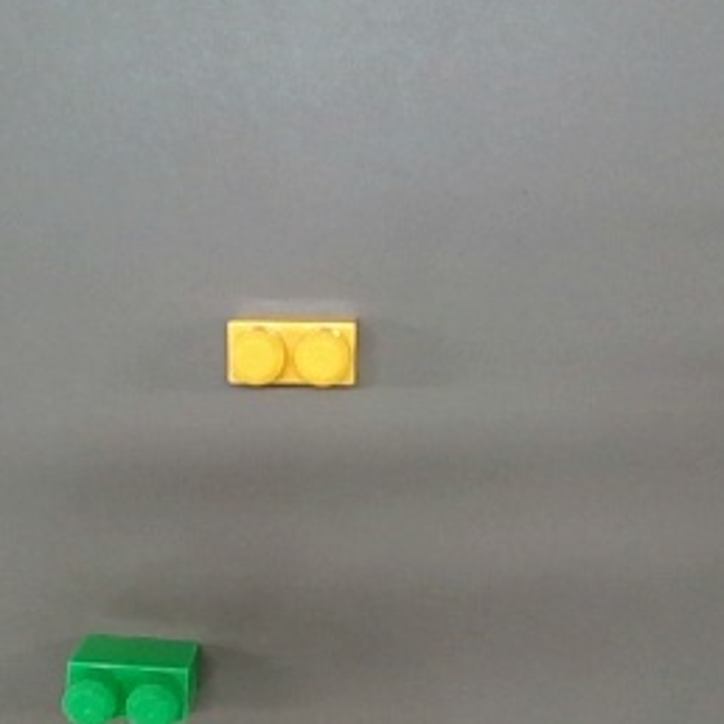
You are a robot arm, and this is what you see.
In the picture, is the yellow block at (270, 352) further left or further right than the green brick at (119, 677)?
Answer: right
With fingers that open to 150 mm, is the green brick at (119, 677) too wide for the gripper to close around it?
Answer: No
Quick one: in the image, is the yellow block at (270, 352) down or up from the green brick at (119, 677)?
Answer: up
